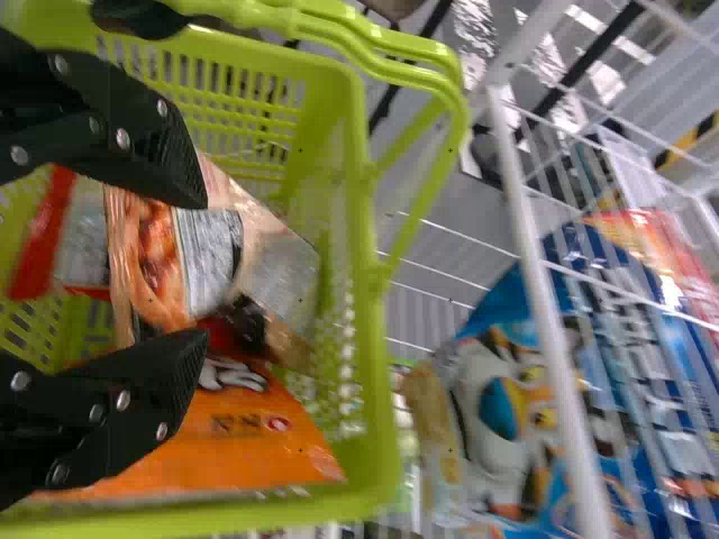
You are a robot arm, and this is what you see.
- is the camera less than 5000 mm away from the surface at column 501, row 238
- Yes
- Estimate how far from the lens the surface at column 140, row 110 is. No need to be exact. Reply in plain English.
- From the lens, the surface at column 140, row 110 is about 130 mm away.
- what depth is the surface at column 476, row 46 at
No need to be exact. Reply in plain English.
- Relative to the camera, the surface at column 476, row 46 sits at a depth of 2933 mm.
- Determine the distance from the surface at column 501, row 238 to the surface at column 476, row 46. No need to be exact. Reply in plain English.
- A string stretched from the surface at column 501, row 238 to the surface at column 476, row 46 would measure 1714 mm.
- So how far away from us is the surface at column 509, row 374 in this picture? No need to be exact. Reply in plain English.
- The z-distance from the camera to the surface at column 509, row 374 is 391 mm.
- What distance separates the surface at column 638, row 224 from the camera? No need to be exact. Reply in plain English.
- Measured from the camera, the surface at column 638, row 224 is 391 mm away.
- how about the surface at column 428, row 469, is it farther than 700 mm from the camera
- No
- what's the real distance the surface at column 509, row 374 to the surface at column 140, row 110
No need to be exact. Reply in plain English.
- As the crow flies, the surface at column 509, row 374 to the surface at column 140, row 110 is 355 mm.
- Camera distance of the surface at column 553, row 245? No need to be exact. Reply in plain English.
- Looking through the camera, the surface at column 553, row 245 is about 400 mm away.
